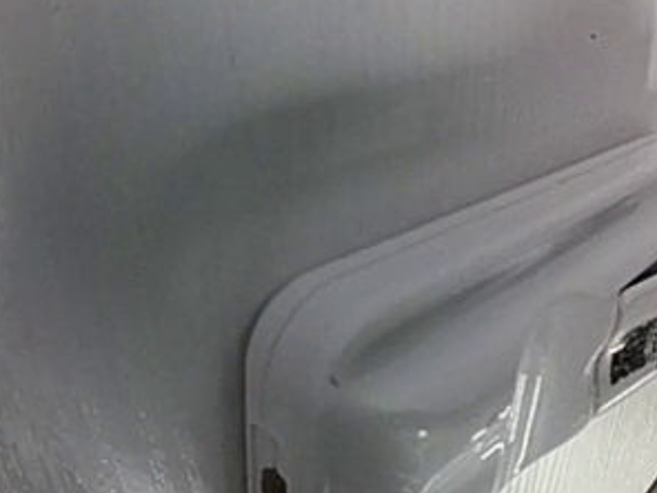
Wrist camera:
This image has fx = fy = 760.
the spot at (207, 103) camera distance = 70 mm
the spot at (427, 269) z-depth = 90 mm
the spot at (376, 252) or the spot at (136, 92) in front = the spot at (136, 92)
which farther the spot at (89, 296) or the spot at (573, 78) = the spot at (573, 78)
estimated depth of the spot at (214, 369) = 82 mm
